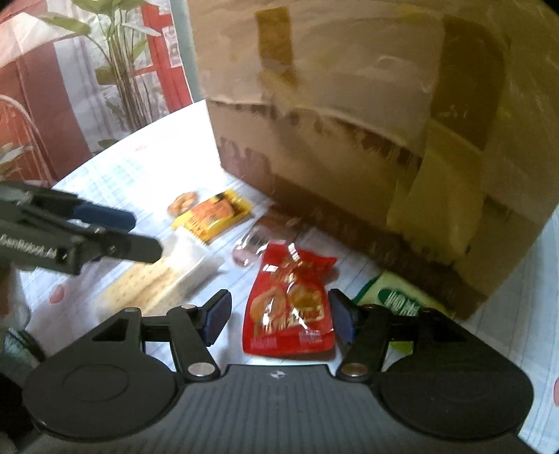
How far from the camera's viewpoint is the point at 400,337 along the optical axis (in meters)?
0.081

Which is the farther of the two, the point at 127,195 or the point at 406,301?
the point at 127,195

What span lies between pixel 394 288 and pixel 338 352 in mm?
53

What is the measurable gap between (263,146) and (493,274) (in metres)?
0.189

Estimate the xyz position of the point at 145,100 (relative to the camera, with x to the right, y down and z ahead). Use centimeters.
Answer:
(-38.3, -37.9, 61.6)

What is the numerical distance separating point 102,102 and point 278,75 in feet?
2.090

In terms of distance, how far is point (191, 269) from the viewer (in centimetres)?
18.6

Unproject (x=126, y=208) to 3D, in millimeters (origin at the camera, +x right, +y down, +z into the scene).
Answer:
(-181, -27, 276)

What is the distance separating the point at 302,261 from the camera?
16.2 cm

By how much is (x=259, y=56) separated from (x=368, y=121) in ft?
0.282

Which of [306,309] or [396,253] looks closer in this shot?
[306,309]

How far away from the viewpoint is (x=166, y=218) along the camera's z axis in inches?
9.93

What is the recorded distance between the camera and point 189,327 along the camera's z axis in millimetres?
77

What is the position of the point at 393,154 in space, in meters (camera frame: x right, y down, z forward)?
(0.060, -0.040, 0.121)

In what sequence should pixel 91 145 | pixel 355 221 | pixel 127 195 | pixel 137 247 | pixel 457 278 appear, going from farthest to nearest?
pixel 91 145 → pixel 127 195 → pixel 355 221 → pixel 137 247 → pixel 457 278

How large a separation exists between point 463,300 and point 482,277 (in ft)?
0.084

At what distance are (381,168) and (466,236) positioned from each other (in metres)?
0.060

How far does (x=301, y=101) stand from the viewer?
0.145m

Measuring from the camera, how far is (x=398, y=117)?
0.105 meters

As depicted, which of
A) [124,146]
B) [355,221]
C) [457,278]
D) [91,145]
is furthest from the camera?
[91,145]

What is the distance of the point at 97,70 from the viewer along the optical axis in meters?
0.451

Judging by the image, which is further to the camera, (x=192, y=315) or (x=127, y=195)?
(x=127, y=195)

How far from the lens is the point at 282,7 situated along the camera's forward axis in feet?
0.348
